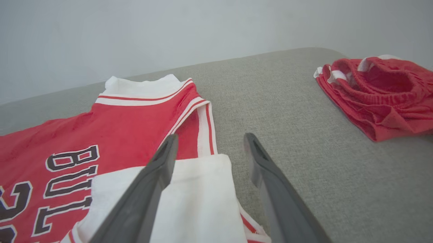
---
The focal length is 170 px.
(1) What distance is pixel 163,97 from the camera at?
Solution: Depth: 0.245 m.
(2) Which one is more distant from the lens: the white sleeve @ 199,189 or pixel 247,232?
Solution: That would be the white sleeve @ 199,189.
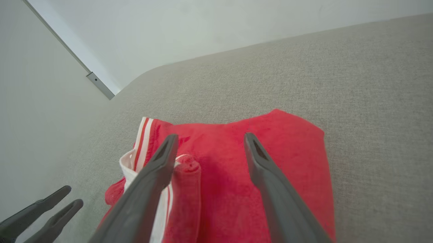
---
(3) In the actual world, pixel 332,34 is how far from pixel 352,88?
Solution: About 0.161 m apart.
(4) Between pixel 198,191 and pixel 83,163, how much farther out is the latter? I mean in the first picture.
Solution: Pixel 83,163 is farther by 0.038 m.
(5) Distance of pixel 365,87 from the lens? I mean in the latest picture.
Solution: I'd estimate 0.157 m.
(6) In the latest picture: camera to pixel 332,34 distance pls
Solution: Somewhere near 0.260 m.
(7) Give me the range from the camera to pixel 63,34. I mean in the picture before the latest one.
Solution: Maybe 0.498 m.
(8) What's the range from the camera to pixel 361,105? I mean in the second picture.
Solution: It's about 0.146 m away.
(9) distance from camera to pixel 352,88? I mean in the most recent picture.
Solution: Roughly 0.162 m from the viewpoint.
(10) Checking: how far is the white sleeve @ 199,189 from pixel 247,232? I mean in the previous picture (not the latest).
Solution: approx 0.052 m
